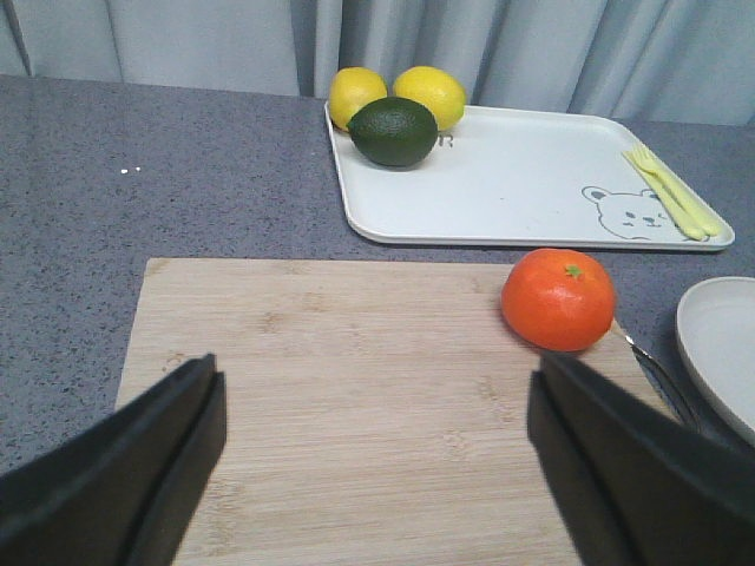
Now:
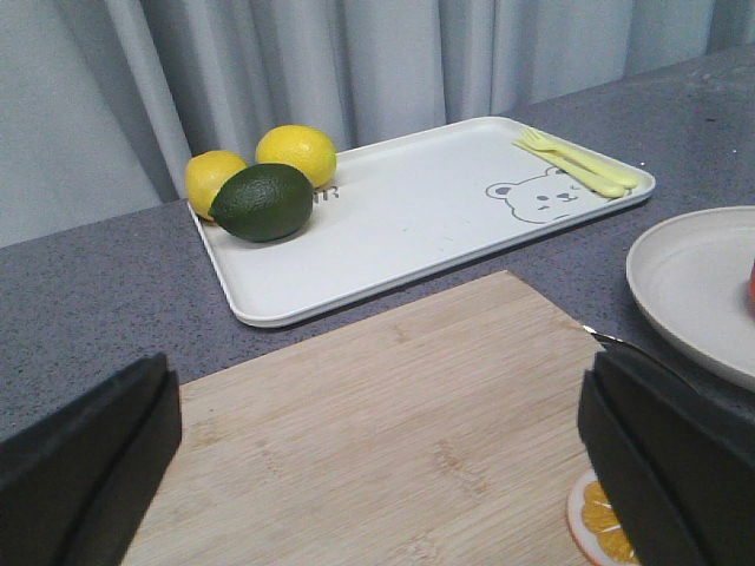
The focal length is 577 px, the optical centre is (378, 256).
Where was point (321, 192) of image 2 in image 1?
[438, 137]
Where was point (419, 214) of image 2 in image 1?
[517, 189]
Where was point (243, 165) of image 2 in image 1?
[386, 93]
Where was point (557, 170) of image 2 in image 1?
[652, 194]
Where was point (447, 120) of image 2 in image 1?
[569, 108]
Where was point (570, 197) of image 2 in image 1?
[654, 223]
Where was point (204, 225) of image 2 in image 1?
[335, 131]
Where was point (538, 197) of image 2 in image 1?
[626, 213]
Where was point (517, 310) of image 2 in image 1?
hidden
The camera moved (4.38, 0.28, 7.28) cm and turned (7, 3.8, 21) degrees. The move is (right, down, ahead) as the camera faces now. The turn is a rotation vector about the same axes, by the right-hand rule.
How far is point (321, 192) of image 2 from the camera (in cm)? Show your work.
Same point in image 1: (438, 137)
Lens distortion: small
Corrected for the turn = (438, 137) rotated by (-7, -3.8, -21) degrees = (367, 201)
Shift in x = 367 - 321 = 46 px
Pixels from centre = 367 - 378 = -11 px
Depth = (focal length * move right - pixels from centre * move ahead) / shift = (577 * 4.38 - (-11) * 7.28) / 46 = (2527.26 - (-80.08)) / 46 = 2607.34 / 46 = 56.7 cm
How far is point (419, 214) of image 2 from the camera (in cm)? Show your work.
Same point in image 1: (517, 189)
Lens distortion: small
Corrected for the turn = (517, 189) rotated by (-7, -3.8, -21) degrees = (457, 221)
Shift in x = 457 - 419 = 38 px
Pixels from centre = 457 - 378 = 79 px
Depth = (focal length * move right - pixels from centre * move ahead) / shift = (577 * 4.38 - 79 * 7.28) / 38 = (2527.26 - 575.12) / 38 = 1952.14 / 38 = 51.4 cm
